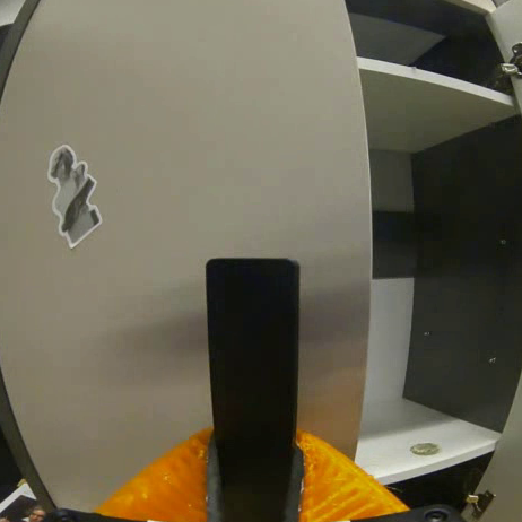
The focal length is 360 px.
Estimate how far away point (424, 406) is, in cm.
46.0
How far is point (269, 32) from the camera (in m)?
0.190
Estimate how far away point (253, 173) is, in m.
0.193
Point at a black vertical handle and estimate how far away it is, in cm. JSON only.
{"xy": [253, 286], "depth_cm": 11.2}
